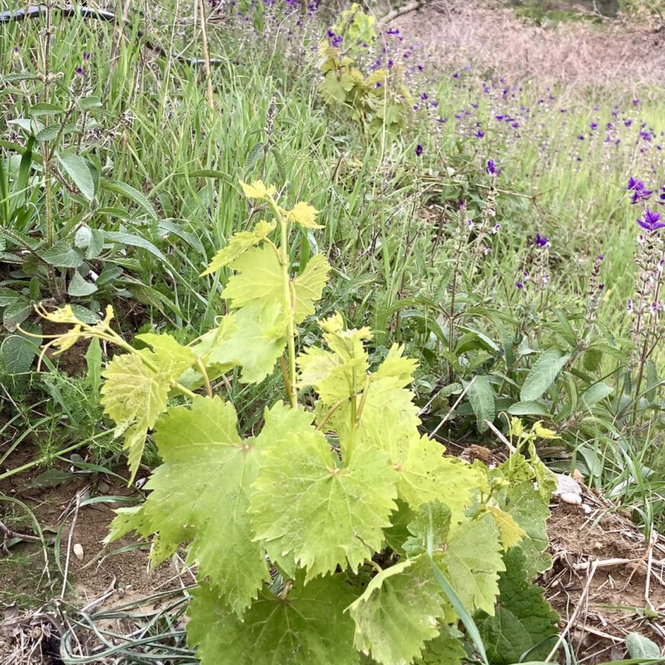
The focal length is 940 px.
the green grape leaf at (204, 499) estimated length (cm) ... 17.1
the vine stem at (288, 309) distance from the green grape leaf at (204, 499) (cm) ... 16.6
